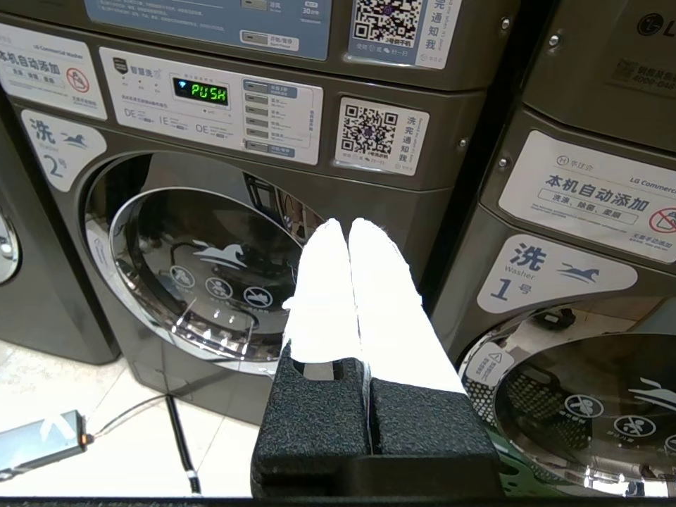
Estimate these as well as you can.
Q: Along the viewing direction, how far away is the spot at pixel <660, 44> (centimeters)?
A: Around 38.7 cm
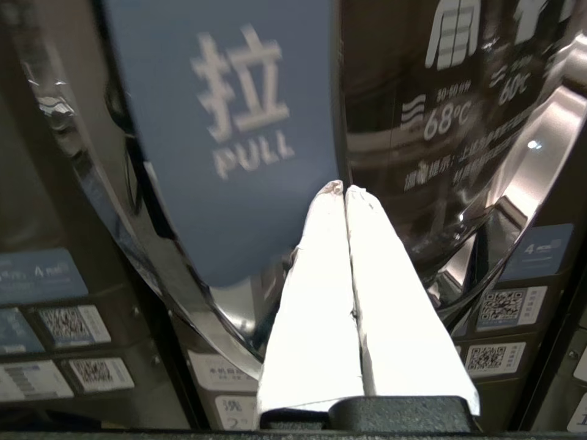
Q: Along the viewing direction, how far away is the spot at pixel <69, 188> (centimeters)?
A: Around 54.9 cm
